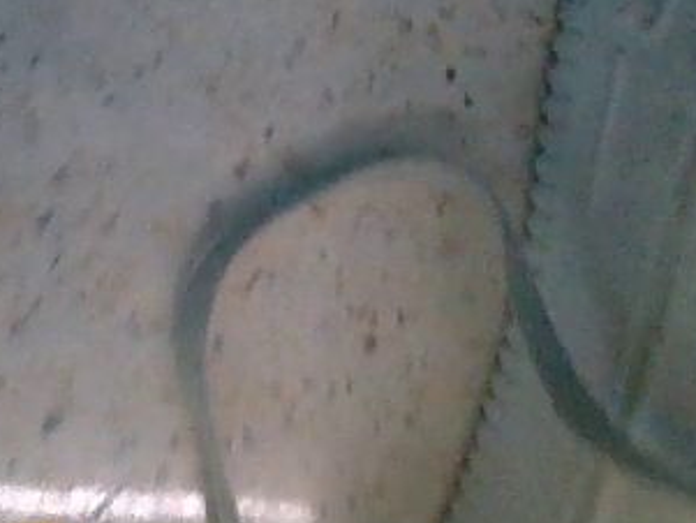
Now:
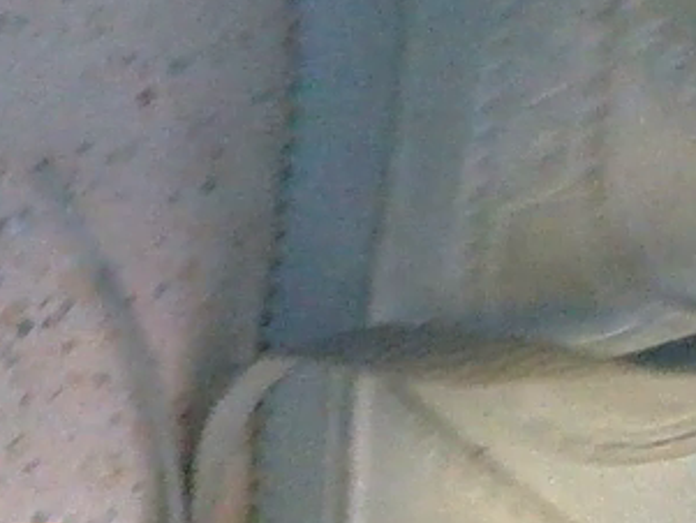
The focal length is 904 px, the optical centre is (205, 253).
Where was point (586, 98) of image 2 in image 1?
out of view
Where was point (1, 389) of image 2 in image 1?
out of view
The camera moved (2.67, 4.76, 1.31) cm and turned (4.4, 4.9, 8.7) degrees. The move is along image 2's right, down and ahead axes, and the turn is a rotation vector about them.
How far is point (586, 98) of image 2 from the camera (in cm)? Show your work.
Match in image 1: out of view, so can't triangulate
Depth by eye ≈ 9.0 cm
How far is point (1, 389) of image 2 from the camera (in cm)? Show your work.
Match in image 1: out of view, so can't triangulate
Depth by eye ≈ 13.9 cm
